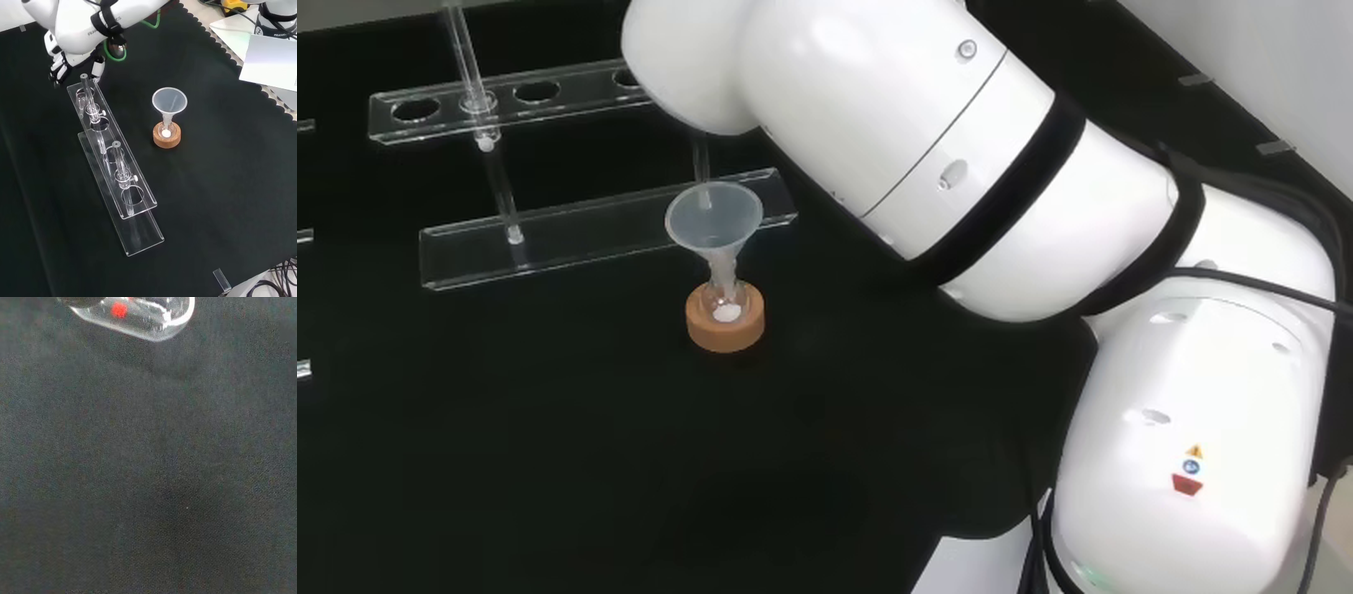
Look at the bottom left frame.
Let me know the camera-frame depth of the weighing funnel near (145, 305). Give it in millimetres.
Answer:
195 millimetres
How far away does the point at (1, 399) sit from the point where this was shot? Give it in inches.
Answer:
7.2 inches
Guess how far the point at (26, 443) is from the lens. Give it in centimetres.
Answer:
17.8 centimetres
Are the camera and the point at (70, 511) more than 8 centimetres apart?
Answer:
yes
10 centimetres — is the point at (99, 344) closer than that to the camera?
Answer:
no
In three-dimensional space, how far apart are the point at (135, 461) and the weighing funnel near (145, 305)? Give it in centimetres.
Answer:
7.1 centimetres
